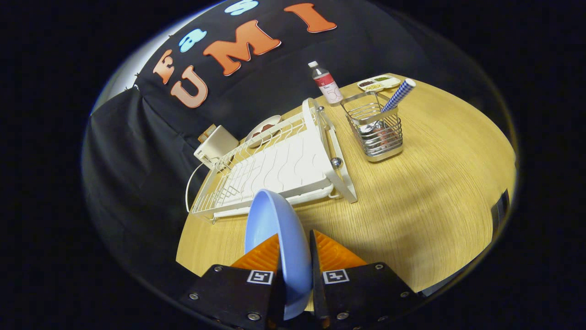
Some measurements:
(1) Tell me the distance from the viewpoint to the surface at (x=409, y=115). (in centimetres)
Solution: Its depth is about 26.5cm.
(2) please estimate depth for the blue plate at (x=294, y=244)
(in centimetres)
Solution: The camera is 9.5cm from the blue plate at (x=294, y=244).
(3) Compute the depth of the small sectioned tray at (x=379, y=82) in camera coordinates. (in centimetres)
Solution: Its depth is about 38.9cm.
(4) Need depth of the small bottle at (x=327, y=82) from the camera. (in centimetres)
Solution: Somewhere near 37.7cm.
(5) Is the gap between the camera and the white boxy appliance at (x=215, y=144) smaller than 30cm? Reply YES or NO.
Solution: NO
(6) closest to cam between the surface at (x=227, y=248) and the surface at (x=221, y=224)?
Solution: The surface at (x=227, y=248) is in front.
